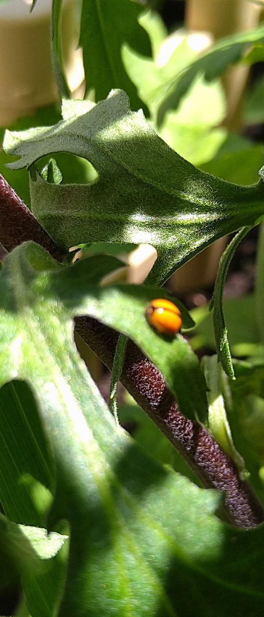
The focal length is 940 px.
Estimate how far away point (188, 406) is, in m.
0.115
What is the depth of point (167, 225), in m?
0.122
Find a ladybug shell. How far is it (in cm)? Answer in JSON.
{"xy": [164, 316], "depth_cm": 11.3}
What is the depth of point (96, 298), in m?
0.110
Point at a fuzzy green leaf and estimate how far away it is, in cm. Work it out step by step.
Location: (218, 305)
Endpoints: (227, 374), (240, 229)
Apparent size = √((240 − 227)² + (374 − 229)²) = 146 px
True size ≈ 2.0 cm
Distance from the camera = focal length × true size / apparent size = 940 × 2.0 / 146 = 12.9 cm
